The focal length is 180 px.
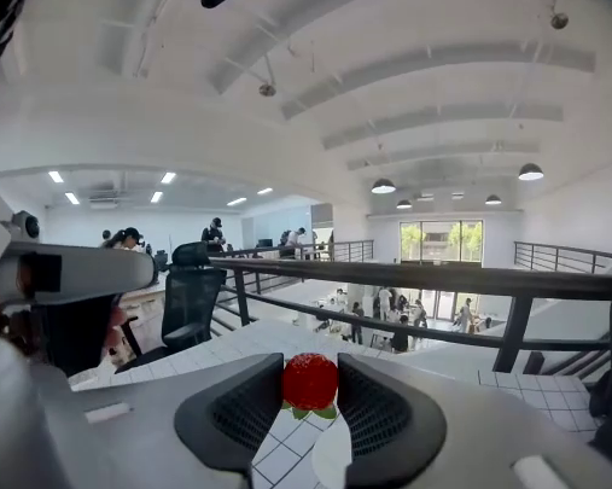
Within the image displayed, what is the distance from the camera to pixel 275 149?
3.46 metres

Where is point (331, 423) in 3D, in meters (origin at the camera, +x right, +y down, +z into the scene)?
(0.048, 0.352, 0.261)

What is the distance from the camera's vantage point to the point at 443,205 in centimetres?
515.3

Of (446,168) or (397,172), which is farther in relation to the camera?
(397,172)

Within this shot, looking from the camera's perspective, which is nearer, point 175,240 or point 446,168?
point 446,168

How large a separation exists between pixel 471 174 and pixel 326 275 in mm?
6451

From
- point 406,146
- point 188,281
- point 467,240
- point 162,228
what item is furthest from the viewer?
point 162,228

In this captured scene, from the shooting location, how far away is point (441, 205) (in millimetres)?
5207

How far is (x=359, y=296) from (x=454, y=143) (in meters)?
6.35

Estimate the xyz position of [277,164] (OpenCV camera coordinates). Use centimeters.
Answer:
(-57.7, -159.2, 348.8)

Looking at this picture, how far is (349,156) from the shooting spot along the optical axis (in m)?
5.04

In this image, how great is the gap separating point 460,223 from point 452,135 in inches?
119.63

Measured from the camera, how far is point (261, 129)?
3171 mm

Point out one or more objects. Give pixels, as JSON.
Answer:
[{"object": "strawberry", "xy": [312, 383]}]

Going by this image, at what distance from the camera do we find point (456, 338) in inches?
17.22

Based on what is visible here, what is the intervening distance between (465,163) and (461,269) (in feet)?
19.79

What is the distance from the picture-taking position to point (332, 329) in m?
4.68

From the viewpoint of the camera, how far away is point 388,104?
2.98 m
